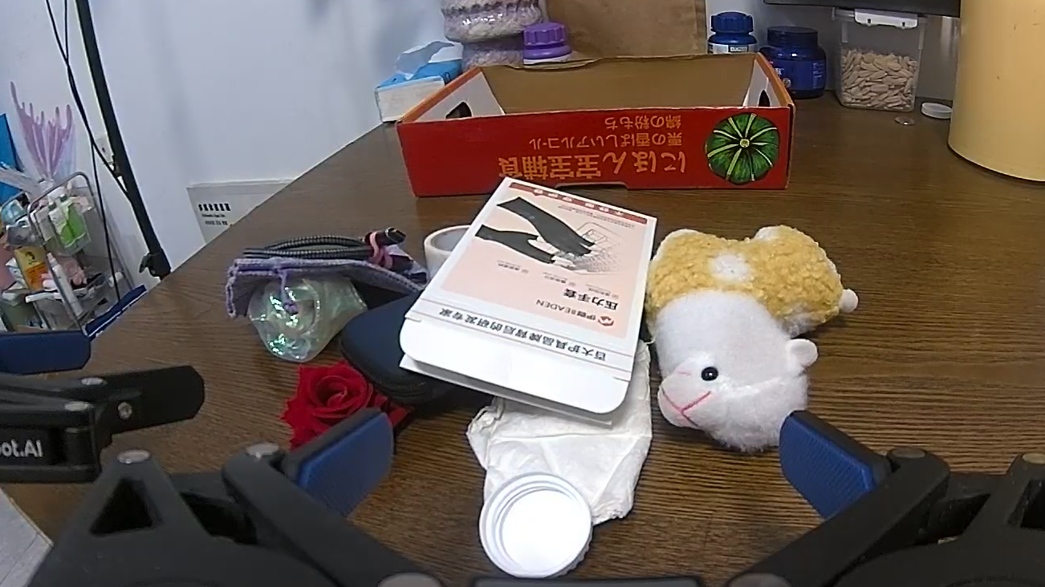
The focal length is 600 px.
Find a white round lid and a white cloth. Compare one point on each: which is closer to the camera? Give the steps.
White round lid: pixel (534, 525), depth ≈ 20.2 cm
White cloth: pixel (516, 439), depth ≈ 24.7 cm
Depths: 20.2 < 24.7
Answer: white round lid
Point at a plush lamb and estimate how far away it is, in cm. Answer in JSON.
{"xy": [726, 305], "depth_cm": 25.0}
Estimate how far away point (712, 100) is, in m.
0.645
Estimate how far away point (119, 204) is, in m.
1.327
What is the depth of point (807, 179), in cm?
47.9
